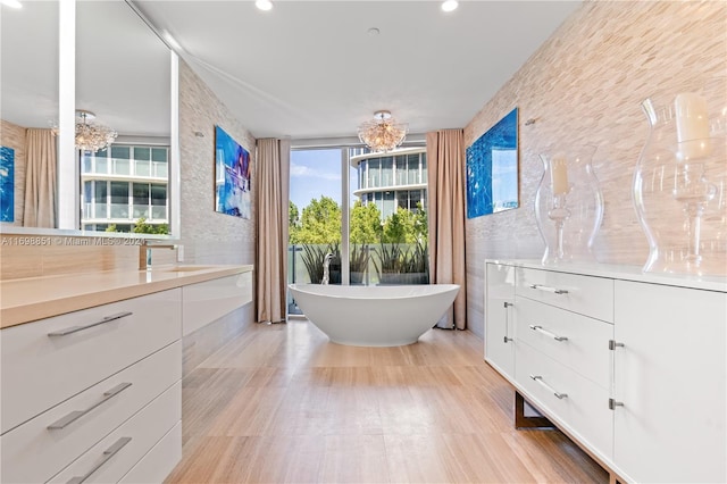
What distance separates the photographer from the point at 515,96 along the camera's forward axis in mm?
2885

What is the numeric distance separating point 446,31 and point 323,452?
269 cm

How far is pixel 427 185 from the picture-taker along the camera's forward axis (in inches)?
168

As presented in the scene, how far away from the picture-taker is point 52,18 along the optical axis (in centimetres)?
142

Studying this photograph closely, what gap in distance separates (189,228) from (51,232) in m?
1.40

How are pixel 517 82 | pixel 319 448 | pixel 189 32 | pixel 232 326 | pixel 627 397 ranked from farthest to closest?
1. pixel 232 326
2. pixel 517 82
3. pixel 189 32
4. pixel 319 448
5. pixel 627 397

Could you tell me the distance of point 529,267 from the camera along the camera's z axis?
1627 mm

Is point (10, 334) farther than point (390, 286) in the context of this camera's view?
No

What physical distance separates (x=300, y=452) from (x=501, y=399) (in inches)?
52.0

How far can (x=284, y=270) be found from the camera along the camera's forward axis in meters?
4.36

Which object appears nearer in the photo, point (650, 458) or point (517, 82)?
point (650, 458)

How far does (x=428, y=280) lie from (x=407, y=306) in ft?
4.55

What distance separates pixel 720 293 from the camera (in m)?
0.79

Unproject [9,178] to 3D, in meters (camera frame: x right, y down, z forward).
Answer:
(-1.30, -0.23, 1.20)

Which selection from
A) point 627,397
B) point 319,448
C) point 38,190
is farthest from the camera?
point 319,448

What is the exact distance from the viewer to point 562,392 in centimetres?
136

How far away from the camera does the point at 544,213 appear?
195 centimetres

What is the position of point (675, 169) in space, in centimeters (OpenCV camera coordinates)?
(122, -28, 128)

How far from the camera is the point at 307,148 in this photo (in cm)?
451

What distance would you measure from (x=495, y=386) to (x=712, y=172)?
68.0 inches

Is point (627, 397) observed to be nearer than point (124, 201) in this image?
Yes

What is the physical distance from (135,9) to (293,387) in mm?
2649

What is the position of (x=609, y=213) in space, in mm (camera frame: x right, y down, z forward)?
(1341, -158, 1785)
